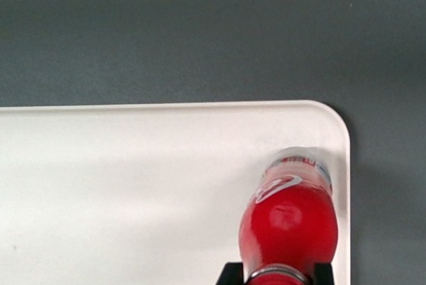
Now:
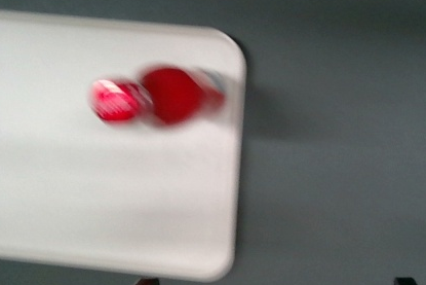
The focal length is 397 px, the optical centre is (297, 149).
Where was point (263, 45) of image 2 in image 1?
[369, 111]
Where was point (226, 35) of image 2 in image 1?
[326, 105]
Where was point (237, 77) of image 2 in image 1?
[342, 154]
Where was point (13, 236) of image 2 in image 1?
out of view
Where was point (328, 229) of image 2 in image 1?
out of view
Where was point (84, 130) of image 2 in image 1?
[154, 236]
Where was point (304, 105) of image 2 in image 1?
out of view
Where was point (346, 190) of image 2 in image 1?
out of view
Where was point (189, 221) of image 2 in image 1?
out of view
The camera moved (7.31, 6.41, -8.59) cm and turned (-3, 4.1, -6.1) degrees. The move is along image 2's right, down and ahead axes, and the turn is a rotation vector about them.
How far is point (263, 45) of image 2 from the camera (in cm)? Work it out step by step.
Same point in image 1: (369, 111)
Lens distortion: small
Without the rotation = (369, 111) rotated by (3, -4.1, 6.1) degrees = (345, 97)
Shift in x = 345 − 263 = 82 px
Pixels from centre = 345 − 297 = 48 px
Depth = (focal length × move right − pixels from centre × move ahead) / shift = (397 × 7.31 − 48 × (-8.59)) / 82 = (2902.07 − (-412.32)) / 82 = 3314.39 / 82 = 40.4 cm
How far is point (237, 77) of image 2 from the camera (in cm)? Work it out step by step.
Same point in image 1: (342, 154)
Lens distortion: small
Without the rotation = (342, 154) rotated by (3, -4.1, 6.1) degrees = (314, 136)
Shift in x = 314 − 237 = 77 px
Pixels from centre = 314 − 297 = 17 px
Depth = (focal length × move right − pixels from centre × move ahead) / shift = (397 × 7.31 − 17 × (-8.59)) / 77 = (2902.07 − (-146.03)) / 77 = 3048.1 / 77 = 39.6 cm
